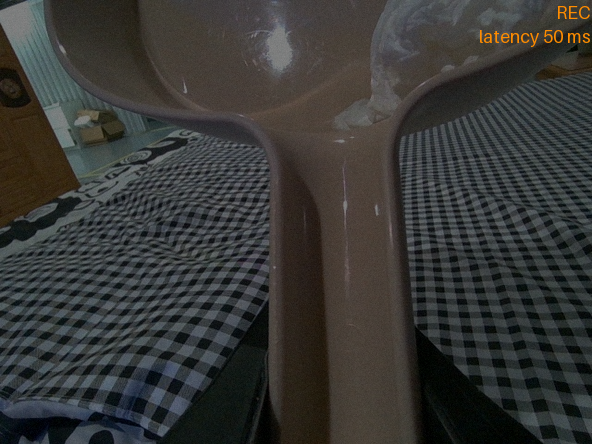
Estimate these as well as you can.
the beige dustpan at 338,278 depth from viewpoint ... 88 mm
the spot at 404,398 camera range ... 69 mm
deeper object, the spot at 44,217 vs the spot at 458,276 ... the spot at 44,217
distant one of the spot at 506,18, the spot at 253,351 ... the spot at 506,18
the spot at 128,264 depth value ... 490 mm
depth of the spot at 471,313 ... 373 mm
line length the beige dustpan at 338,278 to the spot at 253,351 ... 26 mm
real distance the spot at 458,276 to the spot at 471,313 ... 63 mm
